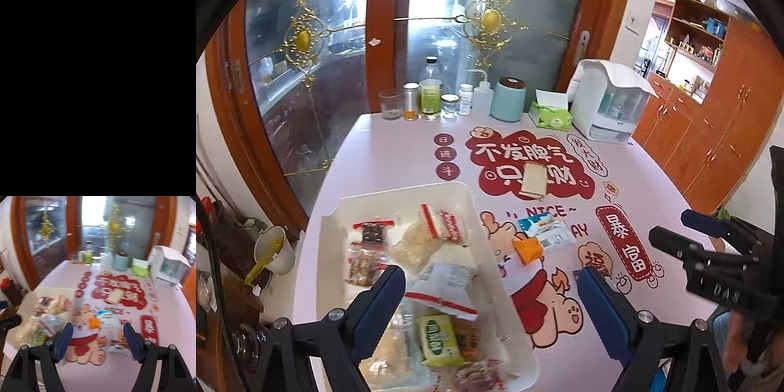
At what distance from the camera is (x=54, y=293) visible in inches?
16.00

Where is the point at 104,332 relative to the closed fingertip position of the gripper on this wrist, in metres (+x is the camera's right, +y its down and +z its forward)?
(0.023, 0.107, 0.216)

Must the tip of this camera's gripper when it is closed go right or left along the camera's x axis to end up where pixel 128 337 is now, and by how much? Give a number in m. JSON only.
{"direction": "right", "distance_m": 0.034}

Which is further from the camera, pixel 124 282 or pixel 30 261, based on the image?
pixel 30 261

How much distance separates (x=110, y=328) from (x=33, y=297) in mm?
402

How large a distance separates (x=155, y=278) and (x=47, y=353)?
2.349 feet

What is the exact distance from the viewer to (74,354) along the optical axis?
0.889ft

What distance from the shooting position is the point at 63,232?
652 millimetres

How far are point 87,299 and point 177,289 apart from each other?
76.9cm

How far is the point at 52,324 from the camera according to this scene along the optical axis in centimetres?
27.5

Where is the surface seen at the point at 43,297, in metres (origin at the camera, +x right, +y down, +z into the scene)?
(-0.289, 0.014, 0.425)

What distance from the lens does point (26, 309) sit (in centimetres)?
33.5

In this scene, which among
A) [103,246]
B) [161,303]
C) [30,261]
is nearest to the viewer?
[161,303]

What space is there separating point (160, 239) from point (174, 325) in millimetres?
635

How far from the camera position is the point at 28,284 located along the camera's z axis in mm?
1112

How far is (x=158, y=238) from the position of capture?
0.514m

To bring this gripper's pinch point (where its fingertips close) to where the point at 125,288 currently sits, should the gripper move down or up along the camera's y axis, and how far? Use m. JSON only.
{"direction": "up", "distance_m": 0.081}

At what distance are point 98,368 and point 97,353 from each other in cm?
5.9

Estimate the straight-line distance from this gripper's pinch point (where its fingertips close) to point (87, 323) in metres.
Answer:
0.257

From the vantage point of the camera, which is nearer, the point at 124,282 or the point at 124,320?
the point at 124,320

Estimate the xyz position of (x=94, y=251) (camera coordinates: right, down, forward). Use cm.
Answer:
(-3.0, -35.8, 72.5)

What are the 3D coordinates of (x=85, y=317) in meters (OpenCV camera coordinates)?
(-0.055, 0.101, 0.388)

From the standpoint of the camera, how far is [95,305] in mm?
436

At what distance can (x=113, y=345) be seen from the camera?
0.296m

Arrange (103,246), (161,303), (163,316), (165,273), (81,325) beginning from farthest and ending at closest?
(103,246) > (165,273) > (161,303) > (163,316) > (81,325)

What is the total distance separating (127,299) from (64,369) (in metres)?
0.444

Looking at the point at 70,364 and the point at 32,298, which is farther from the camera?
the point at 32,298
